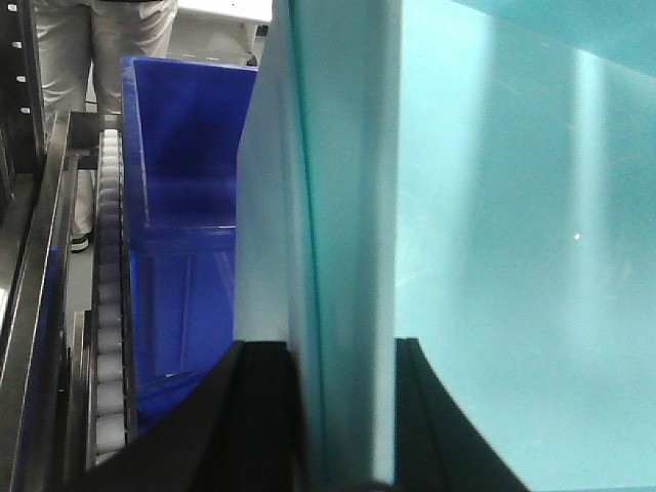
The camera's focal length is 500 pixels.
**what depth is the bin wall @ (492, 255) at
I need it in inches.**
Estimated at 8.8 inches.

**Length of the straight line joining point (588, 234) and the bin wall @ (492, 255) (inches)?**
I get 2.0 inches.

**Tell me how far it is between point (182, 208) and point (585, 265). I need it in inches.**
~23.9 inches

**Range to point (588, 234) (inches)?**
About 9.3 inches from the camera.

